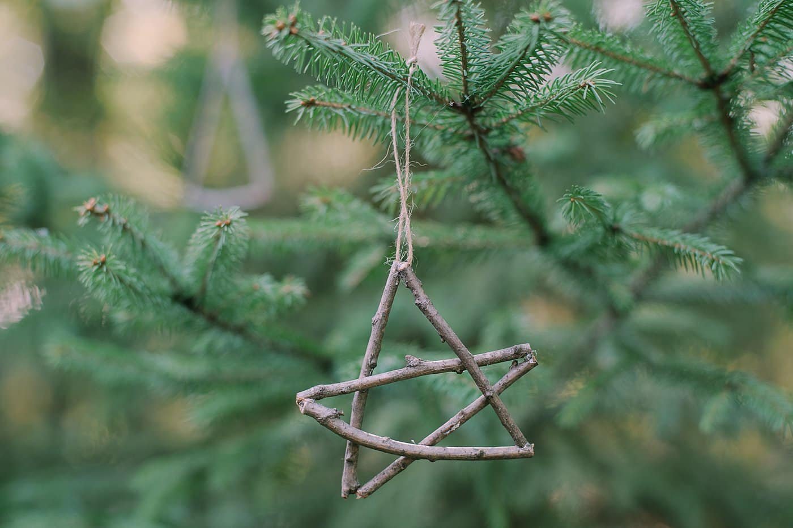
Prompt: camera-to-spot at pixel <225, 319> minus camera-to-wooden stick @ <367, 371> (cm)? Answer in JSON.
Response: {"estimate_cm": 7.3}

Prompt: how far away is the knotted twine from the camera in this shot
Measure in cm. Answer in JSON.
Response: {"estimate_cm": 28.2}

Prompt: Report the point-to-point distance between the wooden stick @ <367, 371> and the spot at pixel <541, 18>. Measure in cm. Answer in JSON.
Response: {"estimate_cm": 15.6}

